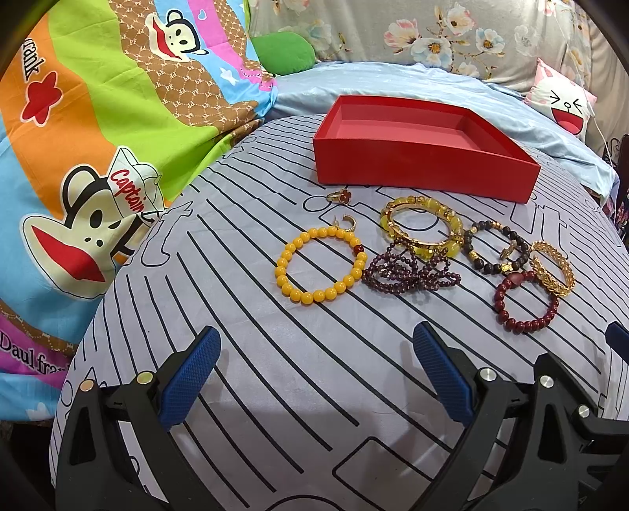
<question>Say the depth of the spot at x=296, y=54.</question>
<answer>Estimated at 83.1 centimeters.</answer>
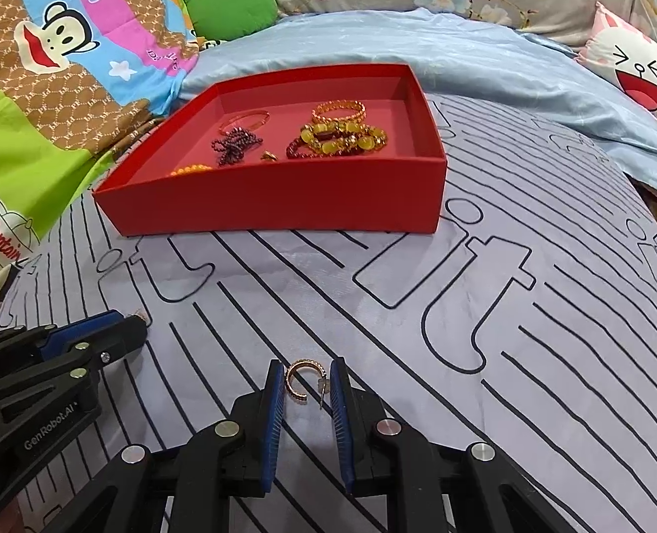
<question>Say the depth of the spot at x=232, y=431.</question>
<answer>Estimated at 7.1 centimeters.</answer>
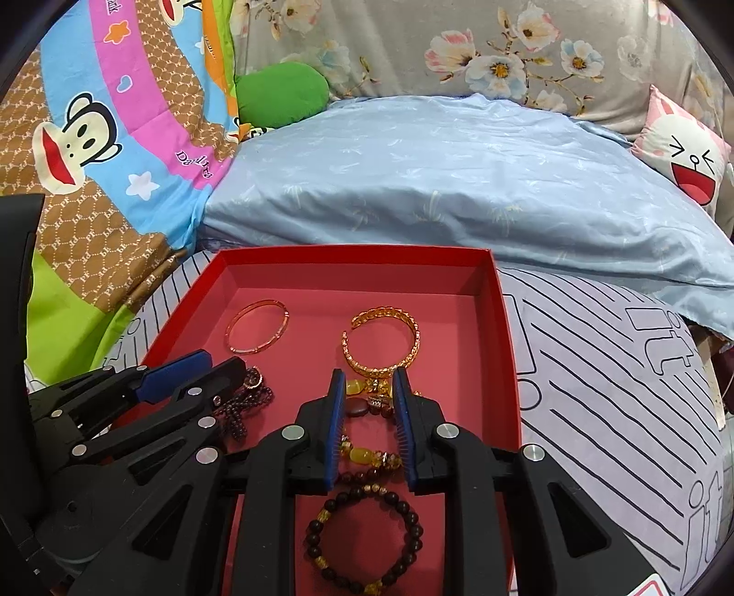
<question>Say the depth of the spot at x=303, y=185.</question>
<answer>Estimated at 34.1 centimeters.</answer>
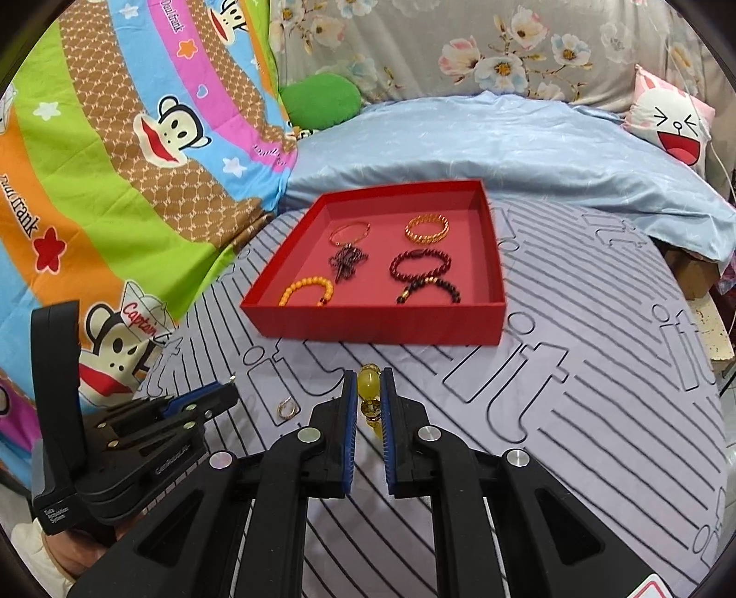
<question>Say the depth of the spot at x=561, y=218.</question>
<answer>Estimated at 32.3 centimeters.</answer>
